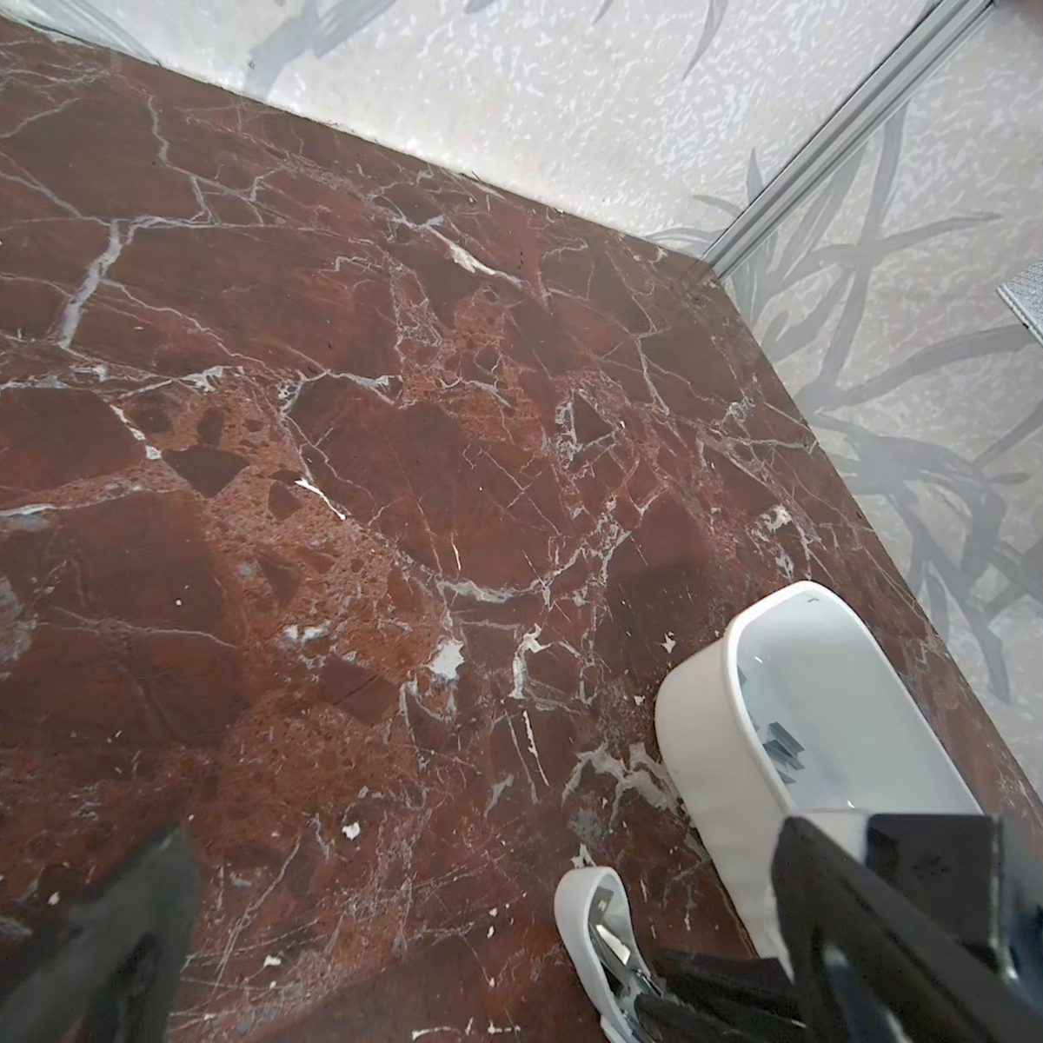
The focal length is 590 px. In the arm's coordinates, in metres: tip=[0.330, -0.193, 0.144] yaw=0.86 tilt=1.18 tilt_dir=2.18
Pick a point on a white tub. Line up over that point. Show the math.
White tub: pixel (825, 689)
Going straight down, the gripper lands at: (261, 925)
Error right in the image ≈ 0.324 m
Error up in the image ≈ 0.128 m
Image right, in the arm's axes = (cos(yaw), sin(yaw)) = (cos(0.86), sin(0.86)) = (0.652, 0.758)
Image up, in the arm's axes = (-sin(yaw), cos(yaw)) = (-0.758, 0.652)
Move = error right · image right + error up · image up = 0.324 · (0.652, 0.758) + 0.128 · (-0.758, 0.652) = (0.114, 0.329) m
Goal = tip + move = (0.330, -0.193) + (0.114, 0.329) = (0.444, 0.136) m
Distance to move = √(0.114² + 0.329²) = 0.348 m
Lined up before the move (within 0.02 m)? 0.348 ≥ 0.02, so no
